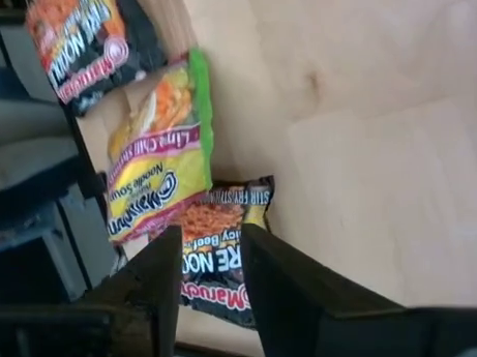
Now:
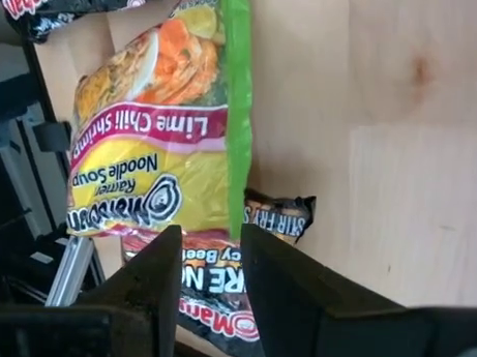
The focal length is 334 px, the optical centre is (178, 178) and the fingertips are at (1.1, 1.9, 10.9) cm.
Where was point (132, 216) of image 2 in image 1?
[150, 205]
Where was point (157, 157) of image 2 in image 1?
[162, 163]
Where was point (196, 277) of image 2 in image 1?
[207, 261]
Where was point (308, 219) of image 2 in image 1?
[271, 191]
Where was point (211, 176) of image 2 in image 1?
[193, 163]
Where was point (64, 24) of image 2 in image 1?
[97, 100]
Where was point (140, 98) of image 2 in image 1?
[148, 131]
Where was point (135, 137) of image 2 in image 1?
[147, 156]
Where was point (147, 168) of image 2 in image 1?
[156, 172]
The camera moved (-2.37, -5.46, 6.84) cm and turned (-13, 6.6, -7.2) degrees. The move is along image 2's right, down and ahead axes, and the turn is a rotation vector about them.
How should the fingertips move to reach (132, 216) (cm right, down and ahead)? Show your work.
Same point in image 1: (150, 205)
Lens distortion: small
Without the rotation = (150, 205) rotated by (13, -6.6, 7.2) degrees = (112, 122)
Shift in y = 122 - 216 = -94 px
Pixels from centre = 122 - 178 = -56 px
Depth = (focal length * move down - pixels from centre * move ahead) / shift = (334 * (-5.46) - (-56) * 6.84) / (-94) = (-1823.64 - (-383.04)) / (-94) = -1440.6 / (-94) = 15.3 cm
Right of the camera = (x - centre x) * depth / focal length = (132 - 178) * 15.3 / 334 = -2.1 cm
Down from the camera = (y - centre y) * depth / focal length = (216 - 178) * 15.3 / 334 = 1.7 cm
From the fingertips = (right, down, depth) - fingertips = (-2.1, 1.7, 15.3) - (1.1, 1.9, 10.9) = (-3.2, -0.2, 4.4) cm
Between the fingers? no
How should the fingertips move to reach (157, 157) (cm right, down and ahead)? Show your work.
Same point in image 1: (162, 163)
Lens distortion: small
Without the rotation = (162, 163) rotated by (13, -6.6, 7.2) degrees = (129, 80)
Shift in y = 80 - 157 = -77 px
Pixels from centre = 80 - 178 = -98 px
Depth = (focal length * move down - pixels from centre * move ahead) / shift = (334 * (-5.46) - (-98) * 6.84) / (-77) = (-1823.64 - (-670.32)) / (-77) = -1153.32 / (-77) = 15.0 cm
Right of the camera = (x - centre x) * depth / focal length = (157 - 178) * 15.0 / 334 = -0.9 cm
Down from the camera = (y - centre y) * depth / focal length = (157 - 178) * 15.0 / 334 = -0.9 cm
From the fingertips = (right, down, depth) - fingertips = (-0.9, -0.9, 15.0) - (1.1, 1.9, 10.9) = (-2.0, -2.8, 4.1) cm
Between the fingers? no
